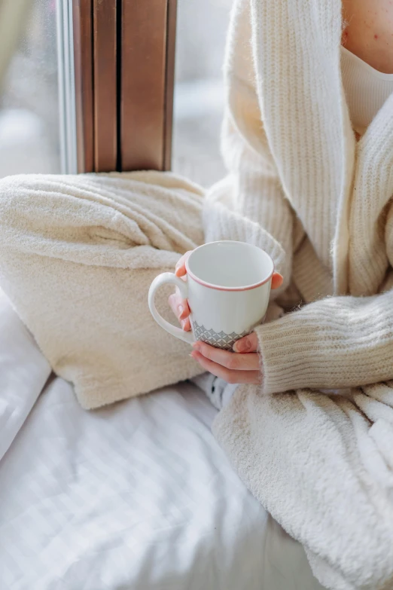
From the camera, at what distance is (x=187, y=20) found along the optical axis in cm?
99

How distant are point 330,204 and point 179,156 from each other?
0.43 m

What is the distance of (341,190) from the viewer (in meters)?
0.80

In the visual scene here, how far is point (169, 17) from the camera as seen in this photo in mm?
915

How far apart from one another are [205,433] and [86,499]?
0.61 feet

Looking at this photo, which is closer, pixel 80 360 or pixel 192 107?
pixel 80 360

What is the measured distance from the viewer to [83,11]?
0.84 meters

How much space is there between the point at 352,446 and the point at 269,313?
0.26 m

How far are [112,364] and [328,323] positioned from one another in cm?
32

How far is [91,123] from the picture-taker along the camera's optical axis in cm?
94

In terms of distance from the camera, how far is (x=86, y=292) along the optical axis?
0.83 m

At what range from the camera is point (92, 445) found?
2.59ft

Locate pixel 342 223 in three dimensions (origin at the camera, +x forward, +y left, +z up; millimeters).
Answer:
(813, -198, 97)

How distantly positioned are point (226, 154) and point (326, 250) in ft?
0.76

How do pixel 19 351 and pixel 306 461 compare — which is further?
pixel 19 351

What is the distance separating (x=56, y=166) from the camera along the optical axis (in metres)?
1.00

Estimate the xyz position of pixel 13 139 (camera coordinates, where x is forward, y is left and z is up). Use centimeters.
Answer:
(92, 28, 24)

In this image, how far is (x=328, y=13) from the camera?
2.45ft

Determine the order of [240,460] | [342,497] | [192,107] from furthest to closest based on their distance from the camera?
[192,107]
[240,460]
[342,497]

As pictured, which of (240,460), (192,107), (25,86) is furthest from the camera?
(192,107)

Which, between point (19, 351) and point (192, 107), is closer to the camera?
point (19, 351)

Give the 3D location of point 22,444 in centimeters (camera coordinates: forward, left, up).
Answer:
(77, 22, -19)

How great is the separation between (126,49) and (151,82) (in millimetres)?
69
